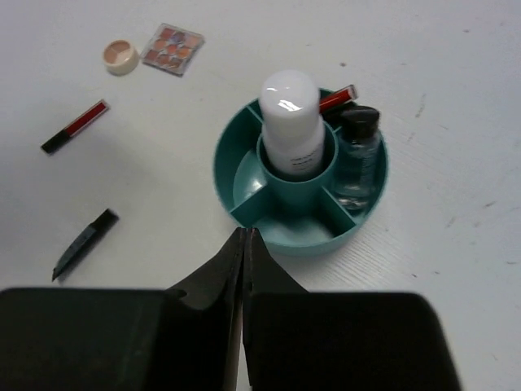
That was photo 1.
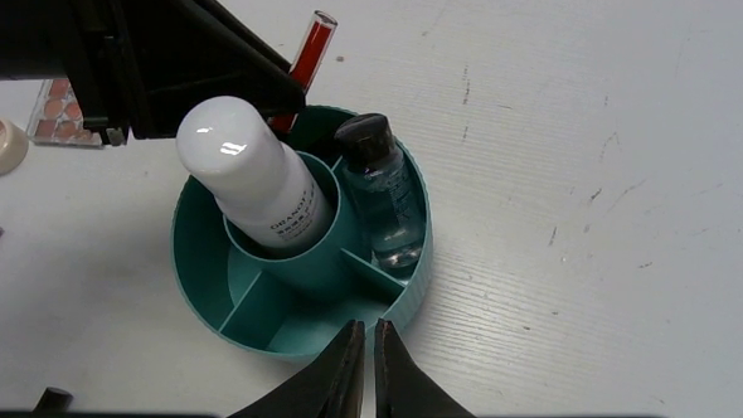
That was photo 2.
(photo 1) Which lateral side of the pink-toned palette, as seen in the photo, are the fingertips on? right
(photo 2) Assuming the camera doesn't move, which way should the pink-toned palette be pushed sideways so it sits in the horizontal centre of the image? right
